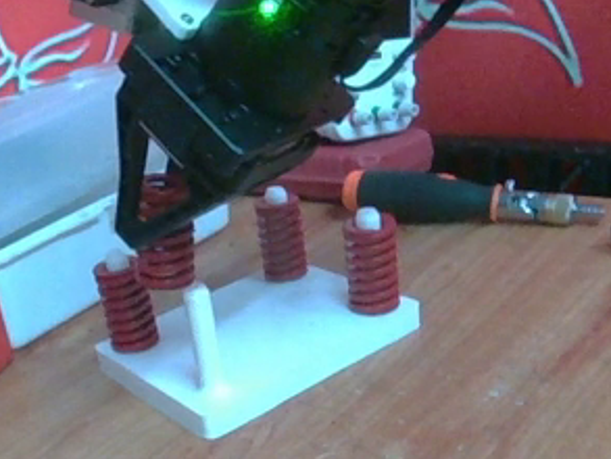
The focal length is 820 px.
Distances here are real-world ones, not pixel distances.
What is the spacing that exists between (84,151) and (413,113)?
31.5 centimetres

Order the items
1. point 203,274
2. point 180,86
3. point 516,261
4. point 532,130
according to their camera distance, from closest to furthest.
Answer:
point 180,86, point 516,261, point 203,274, point 532,130

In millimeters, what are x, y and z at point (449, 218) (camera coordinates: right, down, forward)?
(106, -7, 639)

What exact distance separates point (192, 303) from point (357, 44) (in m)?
0.149

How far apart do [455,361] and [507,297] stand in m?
0.084

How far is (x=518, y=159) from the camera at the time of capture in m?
0.751

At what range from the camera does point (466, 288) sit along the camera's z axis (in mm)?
538

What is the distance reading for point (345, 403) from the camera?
16.68 inches

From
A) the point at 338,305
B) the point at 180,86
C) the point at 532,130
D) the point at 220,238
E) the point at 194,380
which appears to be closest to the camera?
the point at 180,86

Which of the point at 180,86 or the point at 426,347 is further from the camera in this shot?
the point at 426,347

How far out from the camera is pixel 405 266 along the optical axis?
0.581 m

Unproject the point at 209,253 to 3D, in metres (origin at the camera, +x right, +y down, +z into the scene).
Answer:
(-0.076, 0.019, 0.642)

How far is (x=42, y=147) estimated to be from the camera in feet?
1.725

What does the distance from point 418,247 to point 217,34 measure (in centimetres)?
32.3

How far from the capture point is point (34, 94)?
23.41 inches

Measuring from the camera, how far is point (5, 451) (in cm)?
40.8

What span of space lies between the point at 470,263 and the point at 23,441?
318 mm

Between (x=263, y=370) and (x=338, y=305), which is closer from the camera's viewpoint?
(x=263, y=370)

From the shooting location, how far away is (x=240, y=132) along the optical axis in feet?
1.039

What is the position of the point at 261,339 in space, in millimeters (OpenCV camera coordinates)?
(-25, 63, 469)

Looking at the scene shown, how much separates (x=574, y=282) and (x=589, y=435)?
0.163 metres

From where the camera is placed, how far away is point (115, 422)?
0.426 m

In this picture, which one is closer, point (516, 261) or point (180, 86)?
point (180, 86)
